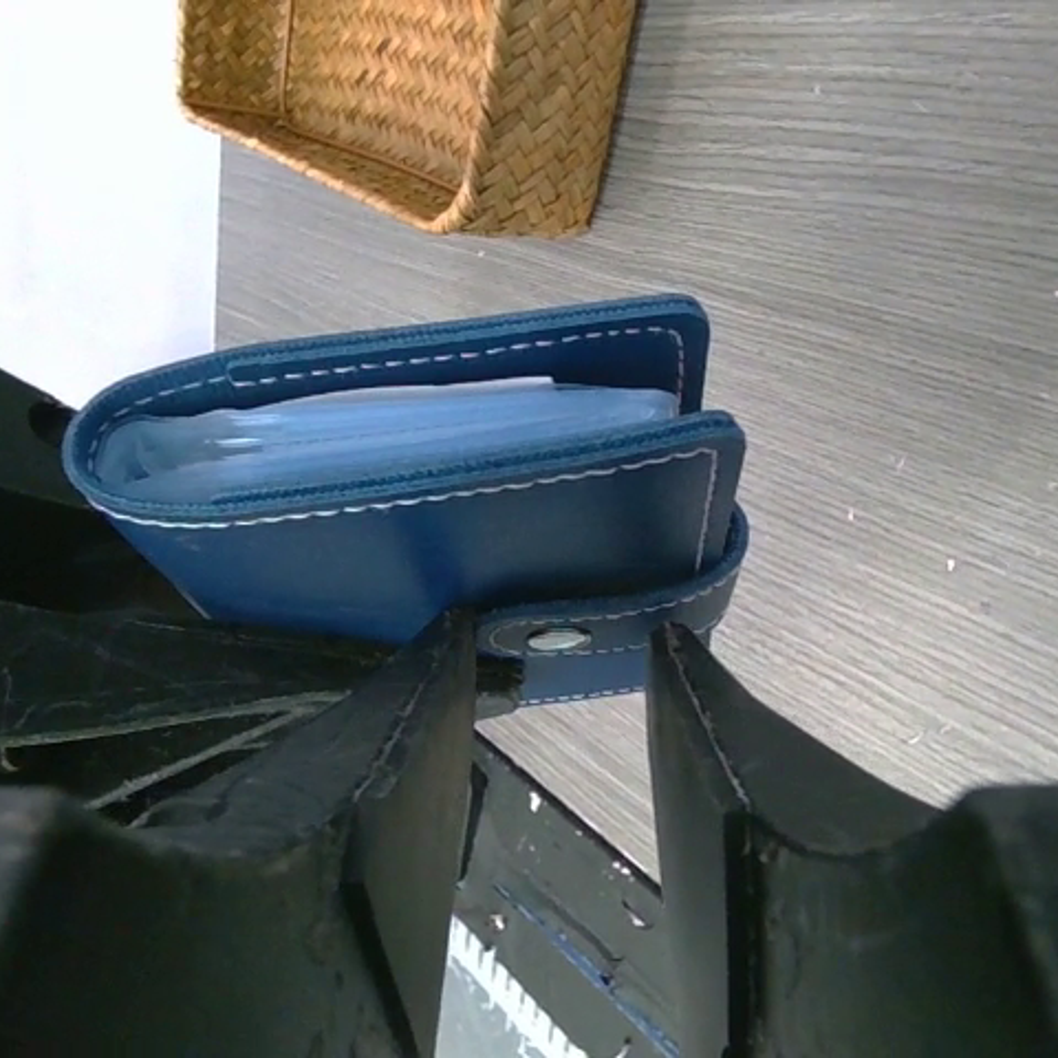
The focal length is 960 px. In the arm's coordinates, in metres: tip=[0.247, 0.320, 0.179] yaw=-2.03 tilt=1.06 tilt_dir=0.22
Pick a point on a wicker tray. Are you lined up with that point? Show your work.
Wicker tray: at (433, 104)
Spot straight below the gripper: (1019, 541)
Offset right in the image ≈ -0.259 m
Offset up in the image ≈ 0.165 m
Image right, in the arm's axes = (cos(yaw), sin(yaw)) = (cos(-2.03), sin(-2.03)) = (-0.443, -0.896)
Image up, in the arm's axes = (-sin(yaw), cos(yaw)) = (0.896, -0.443)
Move = offset right × image right + offset up × image up = -0.259 × (-0.443, -0.896) + 0.165 × (0.896, -0.443) = (0.263, 0.159) m
New position = tip + move = (0.247, 0.320) + (0.263, 0.159) = (0.510, 0.479) m
Length of the move = √(0.263² + 0.159²) = 0.307 m
Lined up (within 0.02 m)? 0.307 ≥ 0.02, so no
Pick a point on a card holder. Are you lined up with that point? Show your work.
Card holder: at (576, 534)
Spot straight below the gripper: (1019, 541)
Offset right in the image ≈ 0.024 m (measured parallel to the ground, though from here the point appears left of the landing spot)
Offset up in the image ≈ 0.021 m
Image right, in the arm's axes = (cos(yaw), sin(yaw)) = (cos(-2.03), sin(-2.03)) = (-0.443, -0.896)
Image up, in the arm's axes = (-sin(yaw), cos(yaw)) = (0.896, -0.443)
Move = offset right × image right + offset up × image up = 0.024 × (-0.443, -0.896) + 0.021 × (0.896, -0.443) = (0.008, -0.031) m
New position = tip + move = (0.247, 0.320) + (0.008, -0.031) = (0.255, 0.289) m
Length of the move = √(0.008² + (-0.031)²) = 0.032 m
Lined up (within 0.02 m)? 0.032 ≥ 0.02, so no
